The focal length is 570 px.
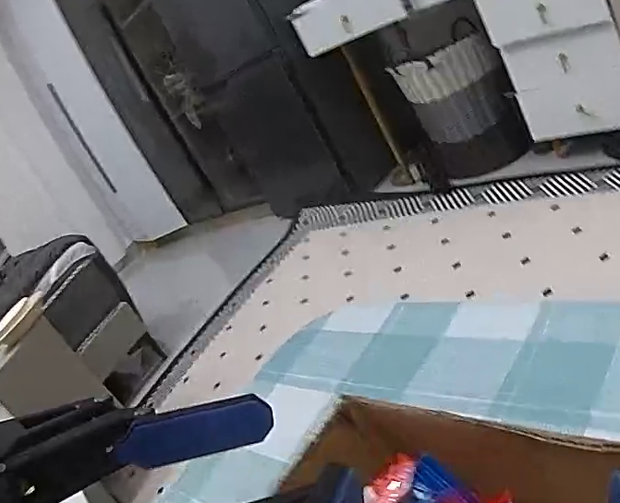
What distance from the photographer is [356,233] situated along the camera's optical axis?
78.06 inches

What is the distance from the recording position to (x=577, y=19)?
129.6 centimetres

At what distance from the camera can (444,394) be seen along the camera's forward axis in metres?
0.371

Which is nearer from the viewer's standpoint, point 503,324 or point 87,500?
point 503,324

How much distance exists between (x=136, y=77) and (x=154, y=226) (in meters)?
1.019

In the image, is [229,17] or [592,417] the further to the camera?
[229,17]

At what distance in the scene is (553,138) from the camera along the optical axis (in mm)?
1564

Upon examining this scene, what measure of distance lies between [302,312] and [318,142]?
0.741 m

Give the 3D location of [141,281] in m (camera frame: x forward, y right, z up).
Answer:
(3.172, -0.980, -0.144)

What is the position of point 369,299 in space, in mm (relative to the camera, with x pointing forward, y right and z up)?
(1534, 161, -131)

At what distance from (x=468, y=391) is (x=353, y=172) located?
1.866 metres

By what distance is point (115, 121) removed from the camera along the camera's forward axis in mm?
2989

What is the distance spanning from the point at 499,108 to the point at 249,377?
1132 millimetres

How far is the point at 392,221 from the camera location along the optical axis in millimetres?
1892

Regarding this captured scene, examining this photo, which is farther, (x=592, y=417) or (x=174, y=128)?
(x=174, y=128)

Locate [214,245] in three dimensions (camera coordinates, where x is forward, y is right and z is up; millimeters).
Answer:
(2861, -487, 37)

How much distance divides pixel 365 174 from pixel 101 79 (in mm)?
1660

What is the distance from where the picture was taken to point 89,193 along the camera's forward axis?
3.537 meters

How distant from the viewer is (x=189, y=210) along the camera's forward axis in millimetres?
3139

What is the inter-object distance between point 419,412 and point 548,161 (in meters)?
1.643

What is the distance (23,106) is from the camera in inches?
128.10

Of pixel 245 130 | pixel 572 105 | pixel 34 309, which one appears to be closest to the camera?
pixel 34 309

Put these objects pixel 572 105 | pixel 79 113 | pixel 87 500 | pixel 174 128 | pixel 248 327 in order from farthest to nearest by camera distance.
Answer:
pixel 79 113, pixel 174 128, pixel 248 327, pixel 572 105, pixel 87 500
